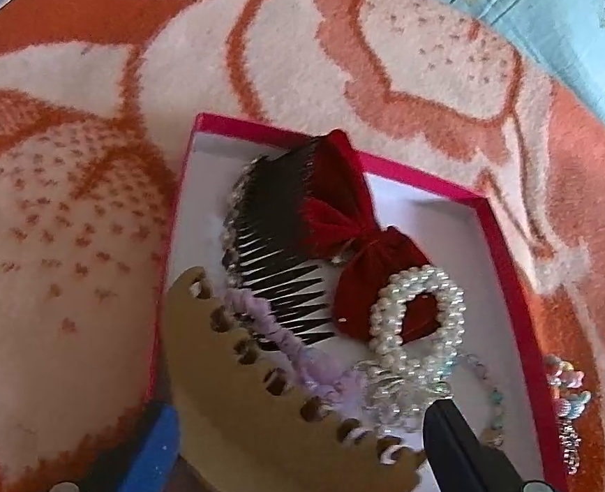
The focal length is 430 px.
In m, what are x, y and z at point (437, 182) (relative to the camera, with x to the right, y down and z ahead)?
(0.093, -0.045, 0.288)

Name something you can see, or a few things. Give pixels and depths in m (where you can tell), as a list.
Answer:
- chain (569, 444)
- pink-rimmed white box (504, 282): 0.264 m
- red bow (322, 226): 0.233 m
- pearl bracelet (416, 317)

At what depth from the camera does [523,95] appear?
17.35 inches

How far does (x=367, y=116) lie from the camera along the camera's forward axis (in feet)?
1.104

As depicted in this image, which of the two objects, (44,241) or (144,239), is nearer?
(44,241)

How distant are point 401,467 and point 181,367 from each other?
0.274 feet

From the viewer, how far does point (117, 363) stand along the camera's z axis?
0.163m

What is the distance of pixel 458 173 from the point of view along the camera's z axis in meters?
0.353

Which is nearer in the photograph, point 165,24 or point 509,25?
point 165,24

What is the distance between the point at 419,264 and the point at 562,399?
16.1cm

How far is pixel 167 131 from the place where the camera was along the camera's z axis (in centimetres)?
25.6

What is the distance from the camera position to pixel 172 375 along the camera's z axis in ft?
0.461

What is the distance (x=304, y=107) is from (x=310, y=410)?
9.46 inches

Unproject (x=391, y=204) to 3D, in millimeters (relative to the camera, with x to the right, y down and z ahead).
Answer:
(58, -28, 281)

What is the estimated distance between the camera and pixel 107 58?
0.892 ft

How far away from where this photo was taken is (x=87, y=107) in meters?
0.239

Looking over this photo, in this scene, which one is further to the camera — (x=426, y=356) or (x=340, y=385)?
(x=426, y=356)

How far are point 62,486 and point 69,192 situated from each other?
6.65 inches
